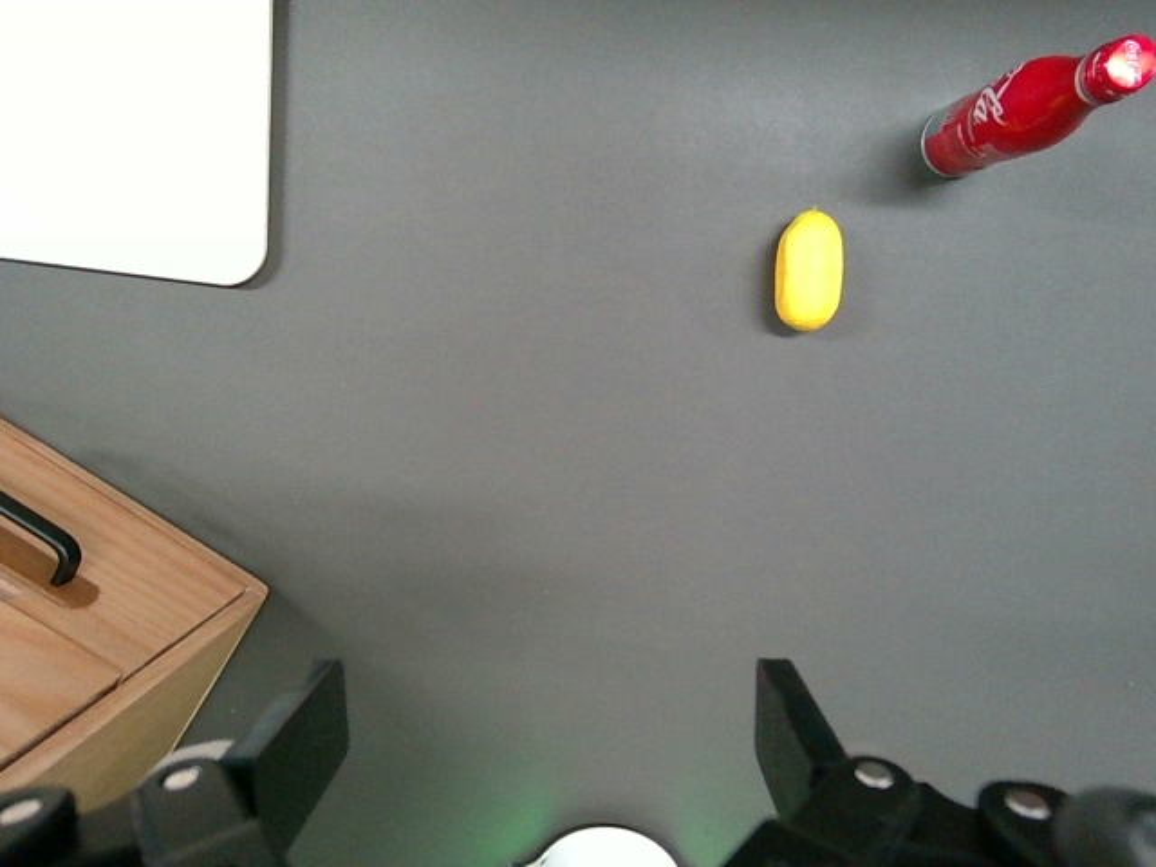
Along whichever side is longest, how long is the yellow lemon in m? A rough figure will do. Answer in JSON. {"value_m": 0.09}
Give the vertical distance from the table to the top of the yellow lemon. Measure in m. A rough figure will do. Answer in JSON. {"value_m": 0.04}
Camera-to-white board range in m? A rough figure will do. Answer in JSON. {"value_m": 0.53}
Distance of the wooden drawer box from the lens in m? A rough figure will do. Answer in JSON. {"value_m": 0.43}
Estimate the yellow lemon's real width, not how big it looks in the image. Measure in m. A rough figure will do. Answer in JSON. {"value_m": 0.05}
